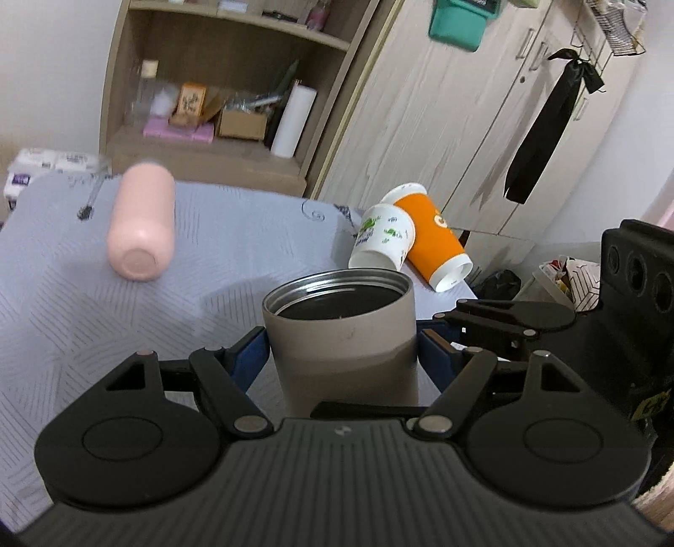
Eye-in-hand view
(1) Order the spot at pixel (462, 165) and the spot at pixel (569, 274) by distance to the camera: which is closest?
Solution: spot at pixel (569, 274)
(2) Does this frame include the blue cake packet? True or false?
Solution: False
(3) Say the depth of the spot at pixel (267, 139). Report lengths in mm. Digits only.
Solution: 736
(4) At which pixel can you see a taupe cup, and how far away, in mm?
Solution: (343, 336), 113 mm
